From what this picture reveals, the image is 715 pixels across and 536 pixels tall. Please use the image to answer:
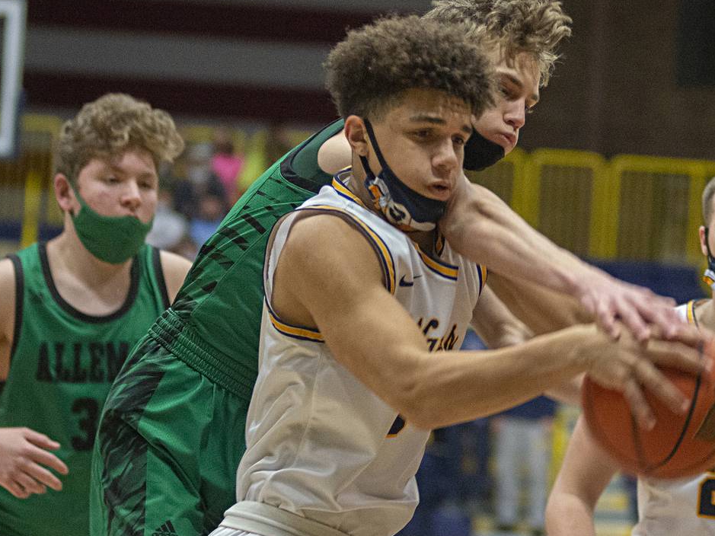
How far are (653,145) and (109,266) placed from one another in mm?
14703

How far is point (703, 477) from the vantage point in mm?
3471

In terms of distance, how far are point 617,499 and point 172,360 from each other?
1032 cm

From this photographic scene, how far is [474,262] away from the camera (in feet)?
8.46

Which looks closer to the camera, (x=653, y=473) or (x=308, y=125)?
(x=653, y=473)

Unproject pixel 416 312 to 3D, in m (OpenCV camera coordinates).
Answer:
(0.11, 0.09, 2.50)

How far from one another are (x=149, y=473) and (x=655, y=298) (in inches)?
47.2

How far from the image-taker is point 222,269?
2897mm

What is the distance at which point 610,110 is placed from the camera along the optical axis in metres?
17.7

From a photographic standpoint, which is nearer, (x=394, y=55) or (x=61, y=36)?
(x=394, y=55)

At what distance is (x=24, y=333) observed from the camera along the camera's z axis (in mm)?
3725

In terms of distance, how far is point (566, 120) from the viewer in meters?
17.7

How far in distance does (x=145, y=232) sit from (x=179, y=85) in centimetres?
1372

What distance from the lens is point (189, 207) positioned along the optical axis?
1296cm

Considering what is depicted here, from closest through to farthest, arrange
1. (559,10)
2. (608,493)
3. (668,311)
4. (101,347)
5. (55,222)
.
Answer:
(668,311) < (559,10) < (101,347) < (608,493) < (55,222)

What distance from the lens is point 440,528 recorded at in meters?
11.2

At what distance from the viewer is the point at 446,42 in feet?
8.01

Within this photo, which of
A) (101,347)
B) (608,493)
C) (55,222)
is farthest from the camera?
(55,222)

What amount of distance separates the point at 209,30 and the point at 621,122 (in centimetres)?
568

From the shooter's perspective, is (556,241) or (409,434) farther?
(556,241)

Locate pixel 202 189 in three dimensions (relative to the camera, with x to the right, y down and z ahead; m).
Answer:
(-1.53, -0.77, 13.07)

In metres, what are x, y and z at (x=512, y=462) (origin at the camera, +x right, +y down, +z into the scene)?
(1.41, 1.77, 11.86)

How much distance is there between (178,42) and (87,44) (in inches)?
46.2
